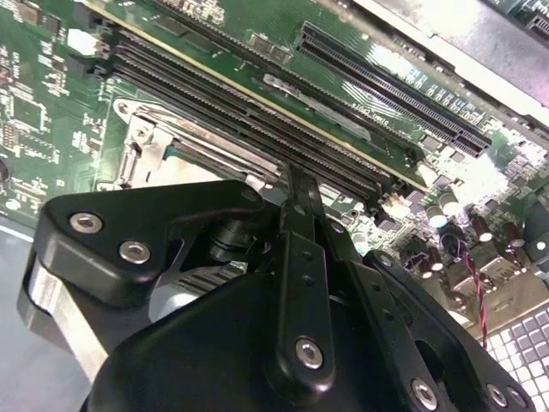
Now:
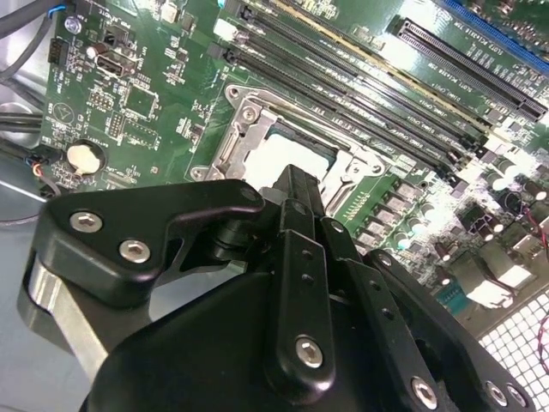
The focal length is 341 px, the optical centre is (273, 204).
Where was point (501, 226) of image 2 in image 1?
[440, 264]
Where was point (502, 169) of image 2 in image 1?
[442, 203]
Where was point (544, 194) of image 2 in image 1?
[489, 235]
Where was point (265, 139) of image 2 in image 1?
[163, 160]
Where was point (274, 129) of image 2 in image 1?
[172, 149]
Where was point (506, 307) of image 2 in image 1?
hidden
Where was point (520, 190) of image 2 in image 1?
[467, 224]
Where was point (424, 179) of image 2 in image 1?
[353, 208]
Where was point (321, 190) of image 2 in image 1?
hidden
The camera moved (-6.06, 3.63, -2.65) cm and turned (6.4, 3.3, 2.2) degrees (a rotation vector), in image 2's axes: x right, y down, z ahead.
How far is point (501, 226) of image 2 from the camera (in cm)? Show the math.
In image 1: (440, 264)
Lens distortion: small
Corrected for the turn = (440, 264) rotated by (-6.4, -3.3, -2.2) degrees = (423, 296)
Parallax in x = 423 − 501 = -78 px
Pixels from centre = 423 − 273 = 150 px
Depth = (focal length × move right − pixels from centre × move ahead) ÷ parallax = (341 × (-6.06) − 150 × (-2.65)) ÷ (-78) = (-2066.46 − (-397.5)) ÷ (-78) = -1668.96 ÷ (-78) = 21.4 cm
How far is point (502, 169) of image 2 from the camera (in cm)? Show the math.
In image 1: (442, 203)
Lens distortion: small
Corrected for the turn = (442, 203) rotated by (-6.4, -3.3, -2.2) degrees = (419, 235)
Parallax in x = 419 − 502 = -83 px
Pixels from centre = 419 − 273 = 146 px
Depth = (focal length × move right − pixels from centre × move ahead) ÷ parallax = (341 × (-6.06) − 146 × (-2.65)) ÷ (-83) = (-2066.46 − (-386.9)) ÷ (-83) = -1679.56 ÷ (-83) = 20.2 cm
